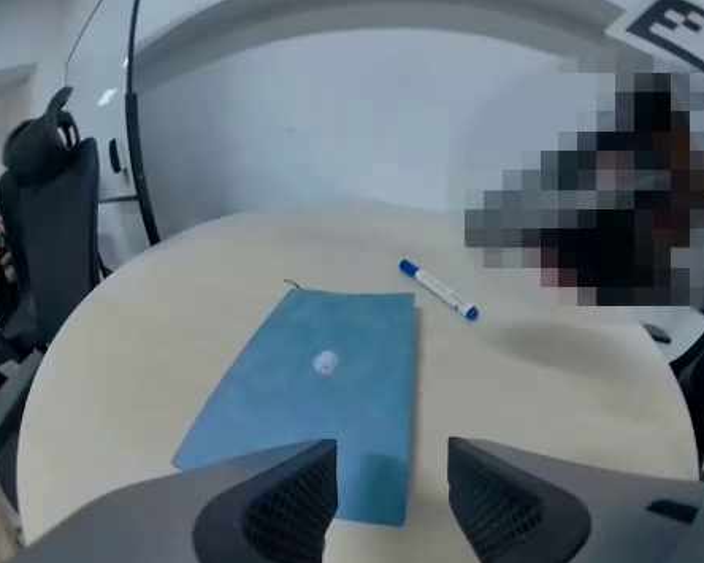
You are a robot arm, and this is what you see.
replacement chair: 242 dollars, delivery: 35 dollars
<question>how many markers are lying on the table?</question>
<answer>there's just one marker on the table.</answer>
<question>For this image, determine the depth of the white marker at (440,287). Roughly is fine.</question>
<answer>The camera is 30 cm from the white marker at (440,287).</answer>
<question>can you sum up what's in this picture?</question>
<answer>a gripper is reaching over a pale round table with a flat blue item and a marker on it, with office chairs nearby and a pixelated patch on the right.</answer>
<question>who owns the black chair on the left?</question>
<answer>can't tell from the photo.</answer>
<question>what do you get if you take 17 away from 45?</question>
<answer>45 minus 17 is 28.</answer>
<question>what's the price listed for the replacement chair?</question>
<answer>the replacement chair is listed at 242 dollars.</answer>
